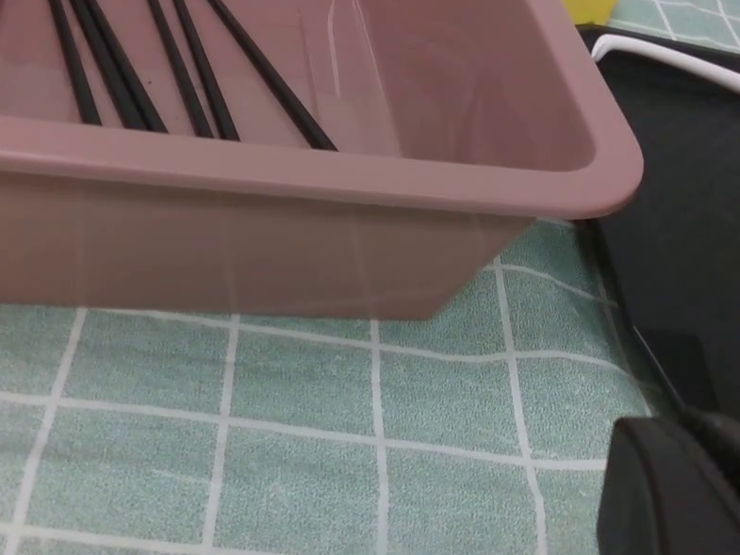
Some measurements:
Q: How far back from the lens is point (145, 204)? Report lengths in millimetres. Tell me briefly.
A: Somewhere near 214 mm.
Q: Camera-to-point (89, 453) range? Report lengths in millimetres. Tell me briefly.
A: It's roughly 230 mm from the lens.
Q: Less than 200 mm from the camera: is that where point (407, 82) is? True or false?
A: False.
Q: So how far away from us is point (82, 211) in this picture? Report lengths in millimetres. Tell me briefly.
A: About 214 mm.
